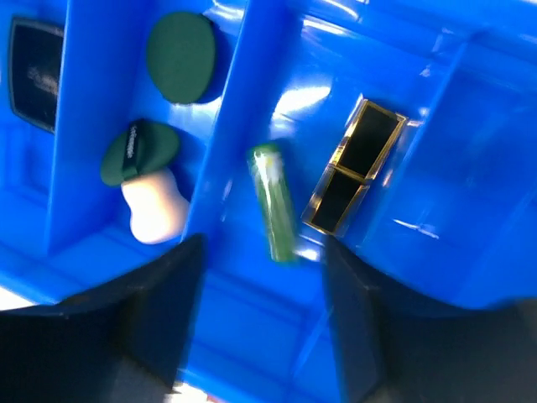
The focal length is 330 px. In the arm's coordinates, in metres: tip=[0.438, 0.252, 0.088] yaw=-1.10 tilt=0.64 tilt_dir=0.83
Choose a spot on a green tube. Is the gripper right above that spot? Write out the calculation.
Green tube: pixel (274, 214)
Where the gripper would land: (287, 210)
Offset right in the picture ≈ -0.007 m
Offset up in the picture ≈ -0.002 m
Picture right, in the arm's axes = (cos(yaw), sin(yaw)) = (cos(-1.10), sin(-1.10)) = (0.454, -0.891)
Picture up, in the arm's axes = (-sin(yaw), cos(yaw)) = (0.891, 0.454)
Move = offset right · picture right + offset up · picture up = -0.007 · (0.454, -0.891) + (-0.002) · (0.891, 0.454) = (-0.005, 0.005) m
Target = tip + move = (0.438, 0.252) + (-0.005, 0.005) = (0.433, 0.257) m
Distance to move = √((-0.005)² + 0.005²) = 0.007 m
Lined up (within 0.02 m)? 0.007 < 0.02, so yes
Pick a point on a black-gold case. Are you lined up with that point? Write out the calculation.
Black-gold case: pixel (354, 166)
Where the gripper would land: (287, 210)
Offset right in the picture ≈ 0.037 m
Offset up in the picture ≈ 0.028 m
Picture right, in the arm's axes = (cos(yaw), sin(yaw)) = (cos(-1.10), sin(-1.10)) = (0.454, -0.891)
Picture up, in the arm's axes = (-sin(yaw), cos(yaw)) = (0.891, 0.454)
Move = offset right · picture right + offset up · picture up = 0.037 · (0.454, -0.891) + 0.028 · (0.891, 0.454) = (0.042, -0.020) m
Target = tip + move = (0.438, 0.252) + (0.042, -0.020) = (0.480, 0.232) m
Distance to move = √(0.042² + (-0.020)²) = 0.047 m
Lined up (within 0.02 m)? 0.047 ≥ 0.02, so no
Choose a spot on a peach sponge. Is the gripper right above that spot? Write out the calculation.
Peach sponge: pixel (155, 214)
Where the gripper would land: (287, 210)
Offset right in the picture ≈ -0.076 m
Offset up in the picture ≈ -0.004 m
Picture right, in the arm's axes = (cos(yaw), sin(yaw)) = (cos(-1.10), sin(-1.10)) = (0.454, -0.891)
Picture up, in the arm's axes = (-sin(yaw), cos(yaw)) = (0.891, 0.454)
Move = offset right · picture right + offset up · picture up = -0.076 · (0.454, -0.891) + (-0.004) · (0.891, 0.454) = (-0.038, 0.066) m
Target = tip + move = (0.438, 0.252) + (-0.038, 0.066) = (0.400, 0.318) m
Distance to move = √((-0.038)² + 0.066²) = 0.076 m
Lined up (within 0.02 m)? 0.076 ≥ 0.02, so no
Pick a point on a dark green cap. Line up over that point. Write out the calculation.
Dark green cap: pixel (138, 151)
Where the gripper would land: (287, 210)
Offset right in the picture ≈ -0.086 m
Offset up in the picture ≈ 0.034 m
Picture right, in the arm's axes = (cos(yaw), sin(yaw)) = (cos(-1.10), sin(-1.10)) = (0.454, -0.891)
Picture up, in the arm's axes = (-sin(yaw), cos(yaw)) = (0.891, 0.454)
Move = offset right · picture right + offset up · picture up = -0.086 · (0.454, -0.891) + 0.034 · (0.891, 0.454) = (-0.009, 0.092) m
Target = tip + move = (0.438, 0.252) + (-0.009, 0.092) = (0.429, 0.344) m
Distance to move = √((-0.009)² + 0.092²) = 0.092 m
Lined up to begin with (within 0.02 m)? 0.092 ≥ 0.02, so no
